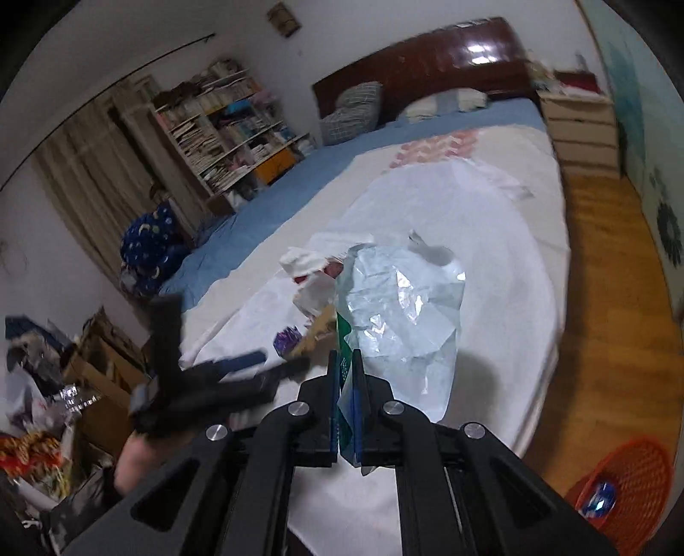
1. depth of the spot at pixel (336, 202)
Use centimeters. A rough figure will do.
89 centimeters
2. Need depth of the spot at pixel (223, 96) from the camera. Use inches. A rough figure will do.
79 inches
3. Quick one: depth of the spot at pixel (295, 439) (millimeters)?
69 millimeters
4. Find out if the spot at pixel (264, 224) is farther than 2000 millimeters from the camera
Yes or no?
no
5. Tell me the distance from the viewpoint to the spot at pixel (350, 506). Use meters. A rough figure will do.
0.19 meters
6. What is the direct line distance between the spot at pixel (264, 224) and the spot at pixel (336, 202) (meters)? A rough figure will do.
0.44 meters
